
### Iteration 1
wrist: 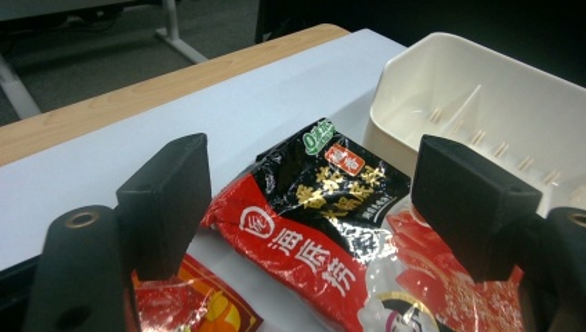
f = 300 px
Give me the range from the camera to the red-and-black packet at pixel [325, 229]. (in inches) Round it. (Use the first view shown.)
The distance between the camera and the red-and-black packet at pixel [325, 229] comes out to 8 inches.
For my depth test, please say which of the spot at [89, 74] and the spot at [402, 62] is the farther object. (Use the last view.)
In terms of distance to the camera, between the spot at [89, 74] and the spot at [402, 62] the larger belongs to the spot at [89, 74].

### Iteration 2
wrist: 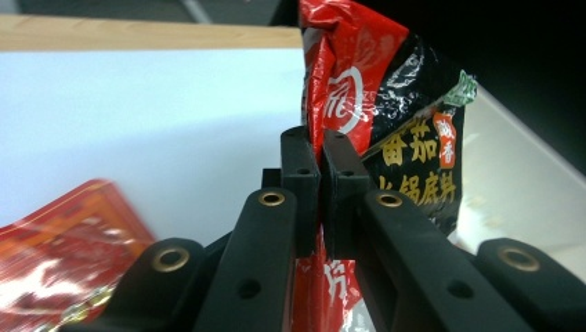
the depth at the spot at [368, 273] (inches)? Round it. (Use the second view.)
From where the picture was taken, the spot at [368, 273] is about 3 inches away.

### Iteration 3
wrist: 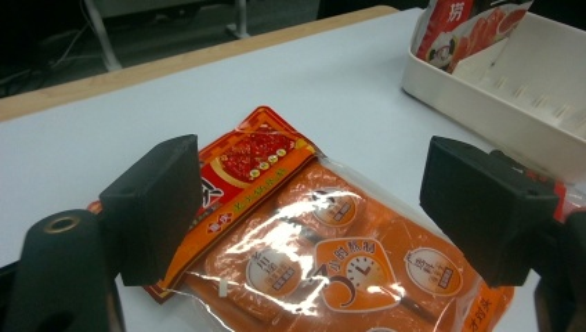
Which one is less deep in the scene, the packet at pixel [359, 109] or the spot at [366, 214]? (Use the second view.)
Of the packet at pixel [359, 109] and the spot at [366, 214], the lower depth value goes to the spot at [366, 214].

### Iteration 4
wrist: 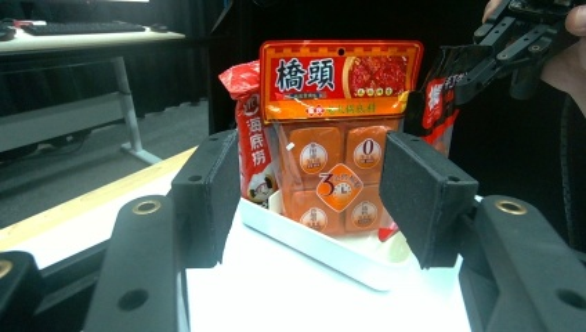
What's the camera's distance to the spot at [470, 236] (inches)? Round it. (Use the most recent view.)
The spot at [470, 236] lies at roughly 3 inches from the camera.
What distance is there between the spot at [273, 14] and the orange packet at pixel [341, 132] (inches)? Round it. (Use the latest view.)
The vector from the spot at [273, 14] to the orange packet at pixel [341, 132] has a length of 48 inches.

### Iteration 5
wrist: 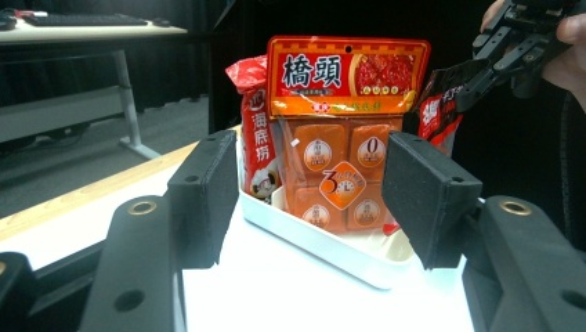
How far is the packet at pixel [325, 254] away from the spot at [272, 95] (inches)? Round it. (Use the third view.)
A straight line from the packet at pixel [325, 254] to the spot at [272, 95] would be 8 inches long.
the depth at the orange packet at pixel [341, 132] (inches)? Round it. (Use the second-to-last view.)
Along the camera's viewing axis, the orange packet at pixel [341, 132] is 14 inches out.
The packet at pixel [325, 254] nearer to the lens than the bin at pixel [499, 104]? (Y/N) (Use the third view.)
Y
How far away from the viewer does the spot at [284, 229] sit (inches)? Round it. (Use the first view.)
By my estimate, the spot at [284, 229] is 8 inches from the camera.
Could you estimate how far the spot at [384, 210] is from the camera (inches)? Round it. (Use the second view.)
Along the camera's viewing axis, the spot at [384, 210] is 3 inches out.
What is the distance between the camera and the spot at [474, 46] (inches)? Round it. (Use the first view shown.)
The spot at [474, 46] has a depth from the camera of 11 inches.
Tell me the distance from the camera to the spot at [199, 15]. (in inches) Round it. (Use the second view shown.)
From the lens, the spot at [199, 15] is about 59 inches away.
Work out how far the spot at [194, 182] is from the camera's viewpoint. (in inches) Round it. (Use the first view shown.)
Measured from the camera, the spot at [194, 182] is 3 inches away.
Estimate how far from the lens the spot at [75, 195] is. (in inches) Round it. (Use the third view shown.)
The z-distance from the camera to the spot at [75, 195] is 9 inches.
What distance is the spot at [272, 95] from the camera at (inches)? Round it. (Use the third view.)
Seen from the camera, the spot at [272, 95] lies at a depth of 14 inches.
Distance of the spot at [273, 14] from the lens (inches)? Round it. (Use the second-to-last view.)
The distance between the camera and the spot at [273, 14] comes out to 54 inches.
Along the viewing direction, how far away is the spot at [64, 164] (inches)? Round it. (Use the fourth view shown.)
The spot at [64, 164] has a depth from the camera of 67 inches.
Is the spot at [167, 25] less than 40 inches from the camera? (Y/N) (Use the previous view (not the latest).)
N
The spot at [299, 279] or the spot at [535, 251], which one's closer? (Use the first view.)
When the spot at [535, 251] and the spot at [299, 279] are compared by distance to the camera, the closer is the spot at [535, 251].
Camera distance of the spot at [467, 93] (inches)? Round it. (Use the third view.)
The spot at [467, 93] has a depth from the camera of 12 inches.
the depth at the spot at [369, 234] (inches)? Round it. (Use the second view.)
The z-distance from the camera to the spot at [369, 234] is 3 inches.
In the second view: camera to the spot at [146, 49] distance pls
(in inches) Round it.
Along the camera's viewing axis, the spot at [146, 49] is 11 inches out.
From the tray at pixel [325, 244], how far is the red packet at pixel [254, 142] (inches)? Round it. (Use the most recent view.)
A string stretched from the tray at pixel [325, 244] to the red packet at pixel [254, 142] would measure 5 inches.
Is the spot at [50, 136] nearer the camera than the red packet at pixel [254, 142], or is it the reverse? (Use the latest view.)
Between the spot at [50, 136] and the red packet at pixel [254, 142], the one more in the foreground is the red packet at pixel [254, 142].
